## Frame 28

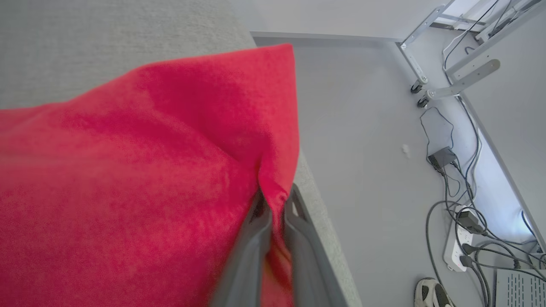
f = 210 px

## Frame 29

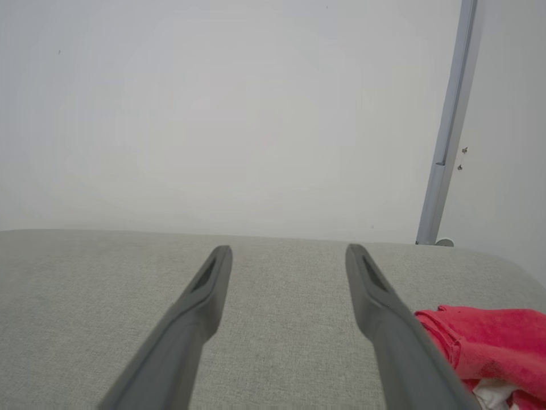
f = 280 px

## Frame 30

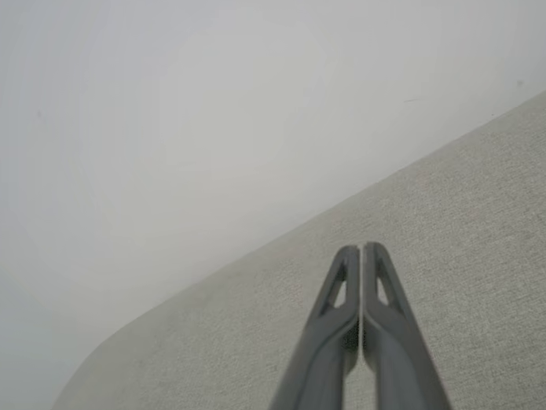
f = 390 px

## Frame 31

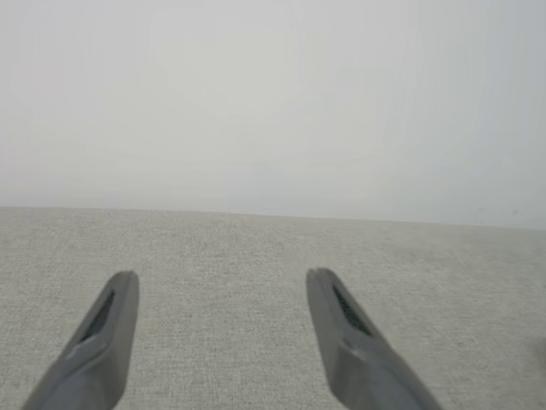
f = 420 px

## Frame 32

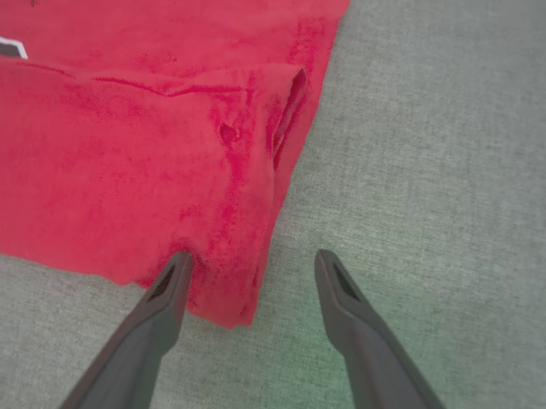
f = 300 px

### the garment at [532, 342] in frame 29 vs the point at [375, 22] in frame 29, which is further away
point at [375, 22] in frame 29

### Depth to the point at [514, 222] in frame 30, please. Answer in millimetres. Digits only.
247

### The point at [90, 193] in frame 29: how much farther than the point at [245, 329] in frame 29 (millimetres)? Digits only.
363

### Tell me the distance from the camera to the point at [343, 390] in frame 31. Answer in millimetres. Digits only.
83

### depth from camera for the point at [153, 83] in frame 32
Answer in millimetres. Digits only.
128

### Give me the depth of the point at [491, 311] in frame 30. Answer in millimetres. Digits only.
216

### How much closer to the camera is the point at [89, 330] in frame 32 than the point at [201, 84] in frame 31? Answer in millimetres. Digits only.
429

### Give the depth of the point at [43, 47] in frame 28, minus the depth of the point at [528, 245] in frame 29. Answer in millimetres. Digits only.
-462

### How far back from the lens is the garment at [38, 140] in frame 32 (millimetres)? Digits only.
122

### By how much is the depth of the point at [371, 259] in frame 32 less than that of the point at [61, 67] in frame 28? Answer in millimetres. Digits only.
32

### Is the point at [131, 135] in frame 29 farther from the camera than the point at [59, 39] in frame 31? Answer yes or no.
yes

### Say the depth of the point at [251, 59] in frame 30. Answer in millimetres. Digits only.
535

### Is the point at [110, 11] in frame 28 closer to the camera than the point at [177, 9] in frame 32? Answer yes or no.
no

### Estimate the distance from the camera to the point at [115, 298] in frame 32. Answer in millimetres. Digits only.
117

